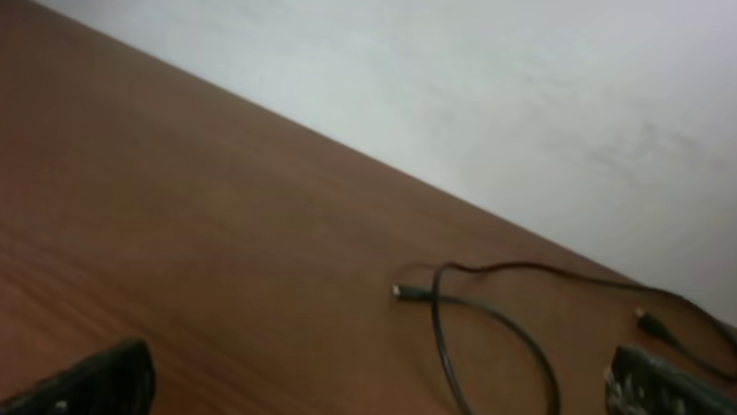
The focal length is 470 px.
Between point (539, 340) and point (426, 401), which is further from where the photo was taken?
point (539, 340)

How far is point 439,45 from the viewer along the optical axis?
569mm

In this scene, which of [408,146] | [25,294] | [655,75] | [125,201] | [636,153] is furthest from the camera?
[408,146]

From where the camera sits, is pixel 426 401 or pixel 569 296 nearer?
pixel 426 401

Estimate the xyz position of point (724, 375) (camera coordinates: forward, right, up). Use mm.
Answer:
(499, 390, -184)

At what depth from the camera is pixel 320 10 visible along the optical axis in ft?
1.968

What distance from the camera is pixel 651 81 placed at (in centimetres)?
50.9

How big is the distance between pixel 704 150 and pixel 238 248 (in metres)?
0.526

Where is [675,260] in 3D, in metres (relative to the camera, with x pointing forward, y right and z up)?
(0.591, 0.399, -0.068)

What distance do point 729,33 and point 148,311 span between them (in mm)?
608

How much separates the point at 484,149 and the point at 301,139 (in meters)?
0.246

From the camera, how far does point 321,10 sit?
1.966ft

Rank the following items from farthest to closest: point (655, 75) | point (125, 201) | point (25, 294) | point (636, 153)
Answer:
point (636, 153) → point (655, 75) → point (125, 201) → point (25, 294)

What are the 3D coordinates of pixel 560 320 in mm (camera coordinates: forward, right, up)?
(490, 204, -119)

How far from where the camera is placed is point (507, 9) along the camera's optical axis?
1.726 ft

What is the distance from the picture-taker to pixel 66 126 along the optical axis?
0.500m

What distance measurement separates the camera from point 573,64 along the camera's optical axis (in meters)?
0.528

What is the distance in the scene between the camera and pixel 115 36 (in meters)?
0.722

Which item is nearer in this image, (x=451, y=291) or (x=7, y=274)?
(x=7, y=274)

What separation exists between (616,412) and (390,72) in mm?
560

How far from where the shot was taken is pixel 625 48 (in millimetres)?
504

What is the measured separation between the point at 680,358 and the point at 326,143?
1.633 feet

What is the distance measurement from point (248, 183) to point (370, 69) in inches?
8.95
